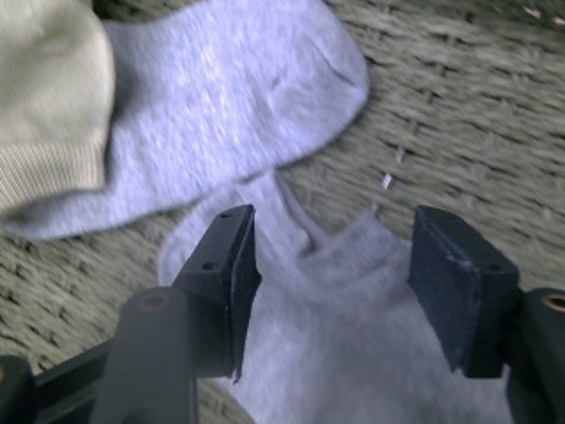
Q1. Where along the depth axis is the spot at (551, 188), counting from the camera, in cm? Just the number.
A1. 11.6

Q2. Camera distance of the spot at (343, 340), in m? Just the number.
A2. 0.127

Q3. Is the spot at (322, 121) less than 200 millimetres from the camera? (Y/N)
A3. Y

